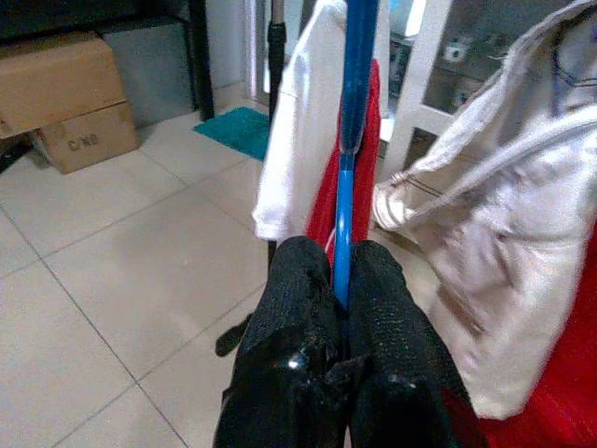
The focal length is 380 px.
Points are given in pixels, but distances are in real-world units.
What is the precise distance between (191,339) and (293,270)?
0.92 metres

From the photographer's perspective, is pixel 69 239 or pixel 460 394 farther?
pixel 69 239

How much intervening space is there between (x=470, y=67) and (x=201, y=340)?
933 mm

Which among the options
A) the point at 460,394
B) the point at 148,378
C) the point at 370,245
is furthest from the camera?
the point at 148,378

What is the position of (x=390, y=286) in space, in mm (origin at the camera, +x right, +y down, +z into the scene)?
(18, 13, 73)

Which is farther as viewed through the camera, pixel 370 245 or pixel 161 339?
pixel 161 339

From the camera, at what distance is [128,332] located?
0.92 meters

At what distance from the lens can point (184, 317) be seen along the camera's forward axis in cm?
95.1

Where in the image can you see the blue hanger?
(345, 140)

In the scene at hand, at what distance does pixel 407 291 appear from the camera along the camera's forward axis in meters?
0.07

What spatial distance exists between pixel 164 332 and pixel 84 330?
0.19 metres

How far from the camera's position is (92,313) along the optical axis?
946mm

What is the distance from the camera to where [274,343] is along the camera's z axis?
0.06 meters

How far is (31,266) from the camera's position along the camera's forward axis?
105.2 cm

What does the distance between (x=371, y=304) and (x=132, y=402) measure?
0.91 metres

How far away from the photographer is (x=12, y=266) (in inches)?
41.36

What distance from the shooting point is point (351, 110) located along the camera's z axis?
8.3 cm

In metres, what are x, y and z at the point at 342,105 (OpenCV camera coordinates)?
(0.010, -0.026, 0.084)
